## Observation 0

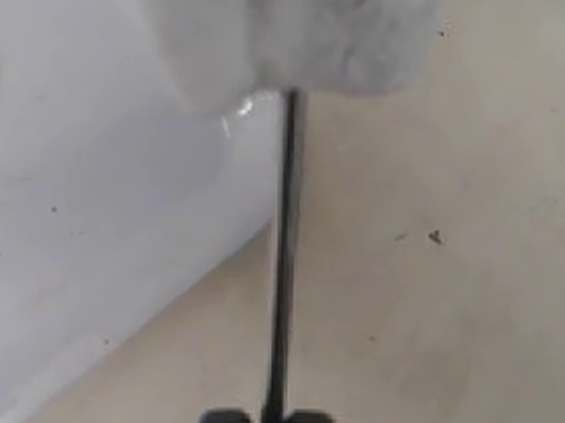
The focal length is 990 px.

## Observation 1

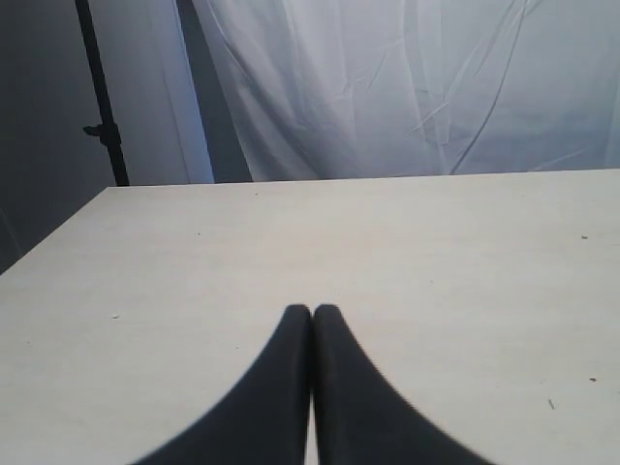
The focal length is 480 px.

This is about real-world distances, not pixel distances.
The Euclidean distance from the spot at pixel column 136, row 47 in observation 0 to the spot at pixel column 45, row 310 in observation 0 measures 76 mm.
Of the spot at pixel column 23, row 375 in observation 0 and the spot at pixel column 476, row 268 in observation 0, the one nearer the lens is the spot at pixel column 23, row 375 in observation 0.
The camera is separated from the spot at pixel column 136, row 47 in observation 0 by 264 mm.
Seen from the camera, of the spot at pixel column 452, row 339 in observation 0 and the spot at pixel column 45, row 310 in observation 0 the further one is the spot at pixel column 452, row 339 in observation 0.
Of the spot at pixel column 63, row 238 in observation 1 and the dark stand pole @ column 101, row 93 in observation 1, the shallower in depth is the spot at pixel column 63, row 238 in observation 1.
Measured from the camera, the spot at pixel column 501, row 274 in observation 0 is 335 mm away.
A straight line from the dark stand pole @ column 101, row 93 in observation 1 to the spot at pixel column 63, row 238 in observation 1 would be 278 mm long.
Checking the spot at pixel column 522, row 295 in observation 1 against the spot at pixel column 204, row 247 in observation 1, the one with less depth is the spot at pixel column 522, row 295 in observation 1.
